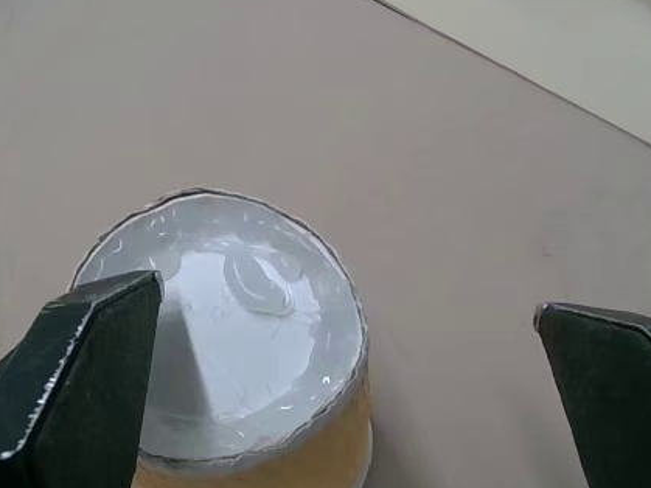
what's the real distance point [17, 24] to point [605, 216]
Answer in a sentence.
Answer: I get 27.8 cm.
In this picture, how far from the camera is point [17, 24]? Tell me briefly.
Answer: Maybe 29.4 cm.
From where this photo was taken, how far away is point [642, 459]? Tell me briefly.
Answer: Looks like 7.4 cm.
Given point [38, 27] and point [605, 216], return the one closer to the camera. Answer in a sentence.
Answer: The closer one is point [605, 216].
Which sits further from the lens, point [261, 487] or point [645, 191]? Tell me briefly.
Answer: Point [645, 191].
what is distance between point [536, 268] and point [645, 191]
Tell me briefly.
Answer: Approximately 7.0 cm.
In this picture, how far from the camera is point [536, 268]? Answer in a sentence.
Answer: I'd say 22.3 cm.
